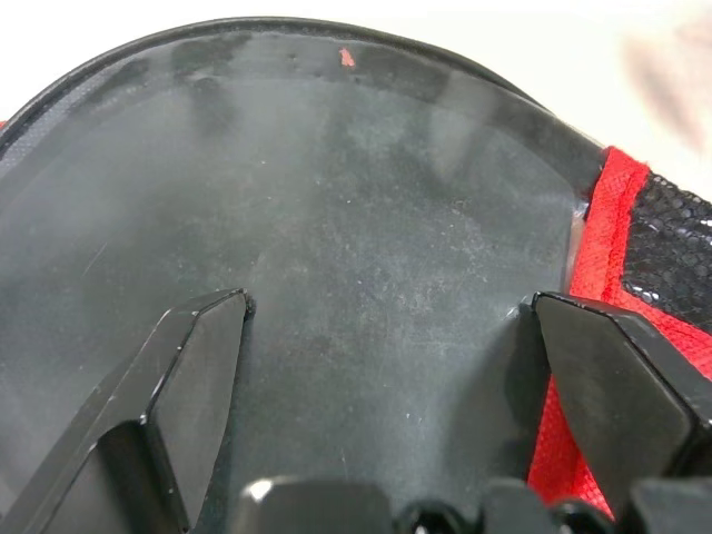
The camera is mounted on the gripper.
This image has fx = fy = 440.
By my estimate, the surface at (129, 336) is 10 cm from the camera.
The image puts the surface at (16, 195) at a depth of 12 cm.
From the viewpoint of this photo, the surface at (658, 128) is 13 cm away.
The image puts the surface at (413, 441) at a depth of 10 cm.
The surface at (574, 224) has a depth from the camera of 12 cm.
